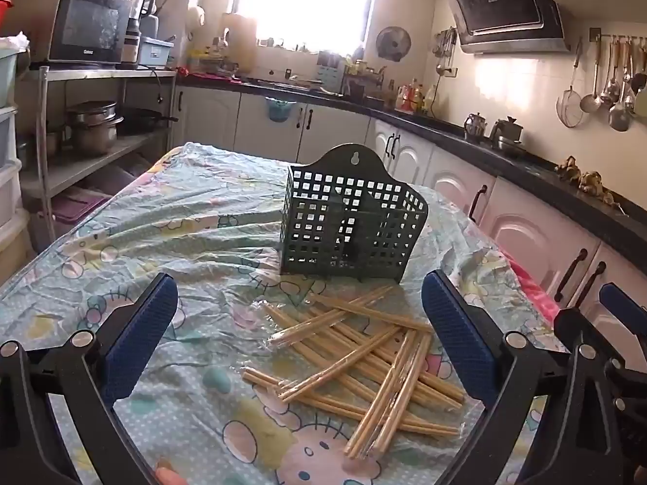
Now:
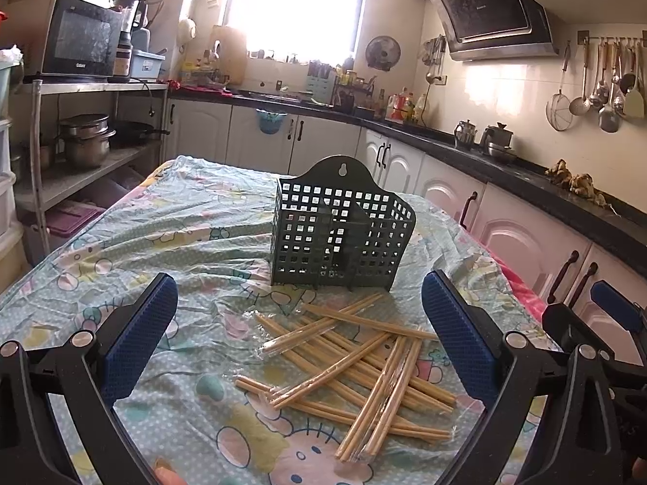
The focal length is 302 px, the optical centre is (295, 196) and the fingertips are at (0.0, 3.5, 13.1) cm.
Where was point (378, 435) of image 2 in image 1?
[387, 431]
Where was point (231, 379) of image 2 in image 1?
[239, 371]
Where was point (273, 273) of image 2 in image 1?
[282, 262]
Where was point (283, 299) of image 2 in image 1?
[293, 289]
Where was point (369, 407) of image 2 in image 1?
[378, 402]
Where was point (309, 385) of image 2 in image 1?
[318, 379]
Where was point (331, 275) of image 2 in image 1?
[341, 266]
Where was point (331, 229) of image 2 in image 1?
[342, 219]
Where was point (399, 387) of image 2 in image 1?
[409, 382]
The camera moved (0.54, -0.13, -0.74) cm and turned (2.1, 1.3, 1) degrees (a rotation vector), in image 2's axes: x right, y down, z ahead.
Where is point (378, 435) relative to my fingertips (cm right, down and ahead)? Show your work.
Match in image 1: (387, 431)
Lens distortion: too large to triangulate
Estimated depth ≈ 16.9 cm
Right of the camera ≈ 6.4 cm
Down from the camera ≈ 18.2 cm
Offset = (right, down, depth) - fingertips = (6.4, 18.2, 16.9) - (0.0, 3.5, 13.1) = (6.4, 14.7, 3.8) cm
If I closed now, would that point be between the fingertips? no
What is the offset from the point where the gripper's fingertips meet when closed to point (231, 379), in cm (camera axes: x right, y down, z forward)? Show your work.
Match in image 1: (239, 371)
Lens distortion: too large to triangulate
Estimated depth ≈ 22.0 cm
Right of the camera ≈ -5.5 cm
Down from the camera ≈ 15.7 cm
Offset = (right, down, depth) - fingertips = (-5.5, 15.7, 22.0) - (0.0, 3.5, 13.1) = (-5.5, 12.2, 8.9) cm
If I closed now, would that point be between the fingertips? no
